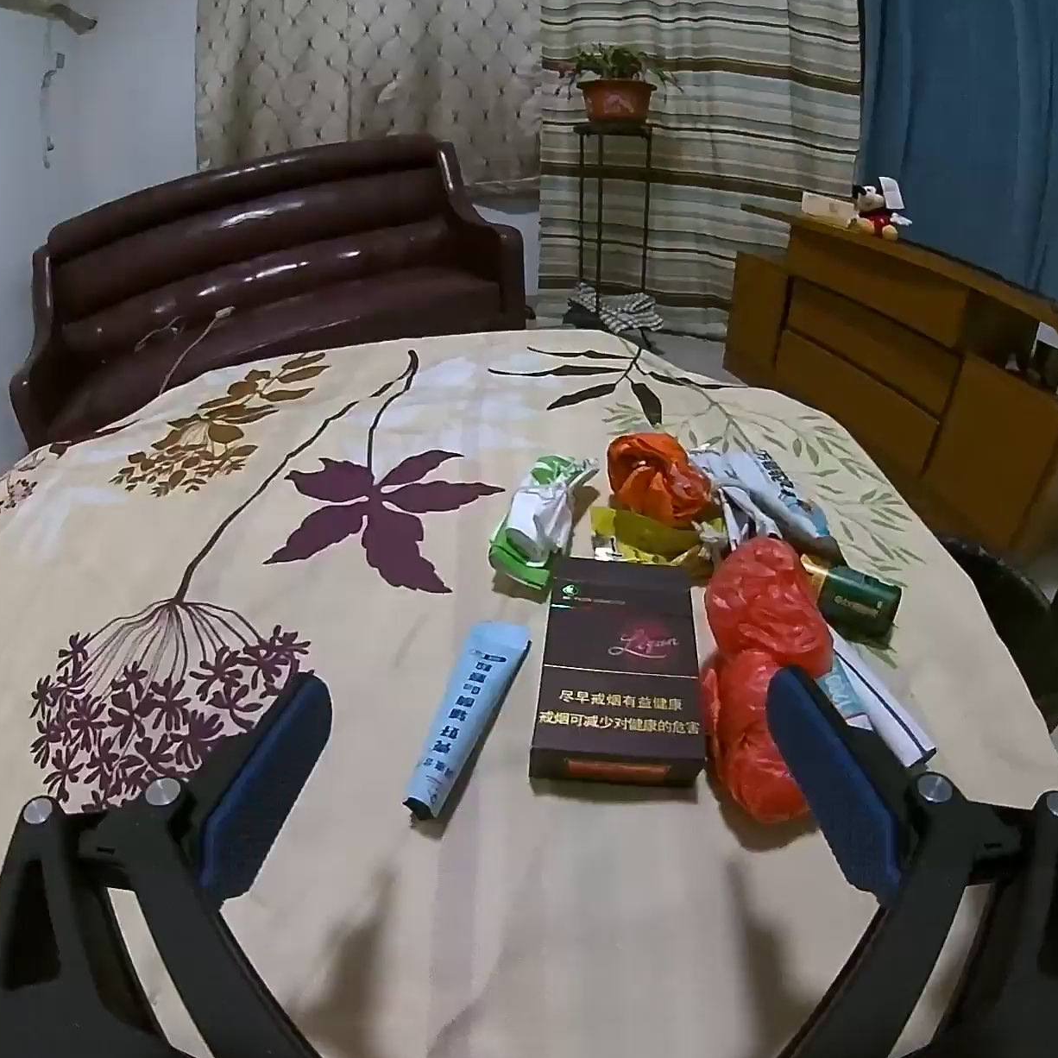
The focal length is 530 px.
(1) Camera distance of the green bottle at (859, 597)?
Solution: around 19.8cm
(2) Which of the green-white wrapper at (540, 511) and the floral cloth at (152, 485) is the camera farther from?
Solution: the floral cloth
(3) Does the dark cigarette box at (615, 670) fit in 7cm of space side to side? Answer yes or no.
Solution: yes
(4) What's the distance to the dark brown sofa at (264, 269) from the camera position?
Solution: around 165.1cm
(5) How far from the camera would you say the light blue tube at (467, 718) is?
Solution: around 16.6cm
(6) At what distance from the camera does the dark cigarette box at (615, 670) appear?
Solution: around 17.2cm
